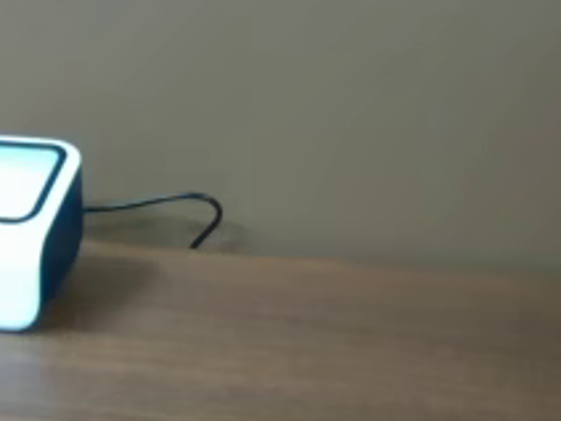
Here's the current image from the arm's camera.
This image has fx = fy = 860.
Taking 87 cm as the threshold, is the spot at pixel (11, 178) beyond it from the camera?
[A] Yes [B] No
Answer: B
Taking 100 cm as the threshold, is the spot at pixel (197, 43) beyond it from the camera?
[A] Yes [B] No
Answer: B
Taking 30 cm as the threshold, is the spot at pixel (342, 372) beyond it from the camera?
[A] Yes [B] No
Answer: A
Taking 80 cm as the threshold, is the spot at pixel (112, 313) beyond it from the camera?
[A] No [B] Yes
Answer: A
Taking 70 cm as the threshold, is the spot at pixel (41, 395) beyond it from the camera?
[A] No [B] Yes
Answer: A
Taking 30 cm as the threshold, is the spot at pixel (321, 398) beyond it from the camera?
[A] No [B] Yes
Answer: B
